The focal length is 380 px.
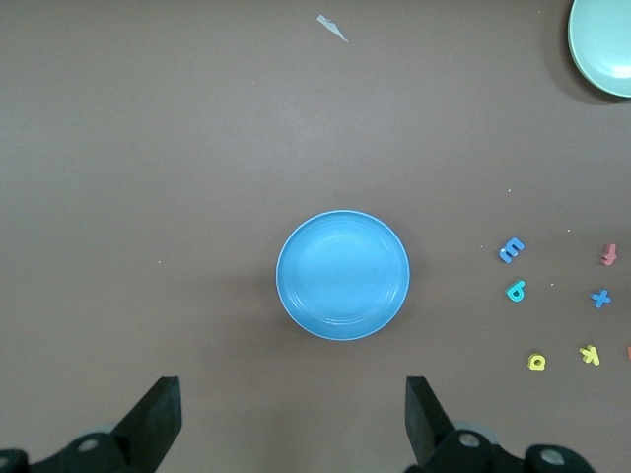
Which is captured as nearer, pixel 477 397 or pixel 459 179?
pixel 459 179

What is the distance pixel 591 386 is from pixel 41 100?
0.958m

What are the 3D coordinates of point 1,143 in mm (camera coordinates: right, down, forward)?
(-468, -144, 560)

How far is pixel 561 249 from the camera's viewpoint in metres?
0.585

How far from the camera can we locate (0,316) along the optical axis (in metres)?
0.596

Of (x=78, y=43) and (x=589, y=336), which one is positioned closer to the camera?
(x=78, y=43)

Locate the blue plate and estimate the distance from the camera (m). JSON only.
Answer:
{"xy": [342, 275], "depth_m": 0.582}

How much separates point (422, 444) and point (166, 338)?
0.556 metres

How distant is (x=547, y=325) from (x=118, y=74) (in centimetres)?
75.5

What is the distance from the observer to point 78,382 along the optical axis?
24.10 inches

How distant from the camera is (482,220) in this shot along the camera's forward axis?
578 millimetres

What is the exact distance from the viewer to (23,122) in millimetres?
555

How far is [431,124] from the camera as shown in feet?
1.832

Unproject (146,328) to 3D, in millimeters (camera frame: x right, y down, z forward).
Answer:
(-272, 139, 600)

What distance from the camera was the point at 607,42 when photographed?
53.5cm

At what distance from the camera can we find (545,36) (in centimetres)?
54.2

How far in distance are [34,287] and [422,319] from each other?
609 millimetres
